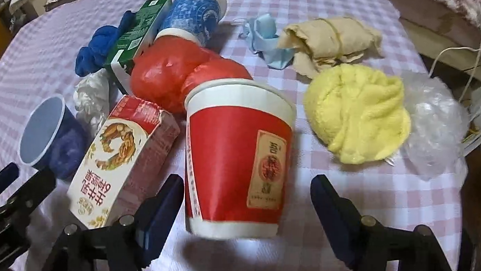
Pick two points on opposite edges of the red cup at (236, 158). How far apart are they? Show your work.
Actual span ≈ 5.6 cm
Endpoints: (185, 159), (289, 158)
Span in the image = sqrt((289 - 185)^2 + (159 - 158)^2) = 104 px
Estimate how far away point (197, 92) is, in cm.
11.6
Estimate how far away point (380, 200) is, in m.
0.130
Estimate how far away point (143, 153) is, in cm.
13.6
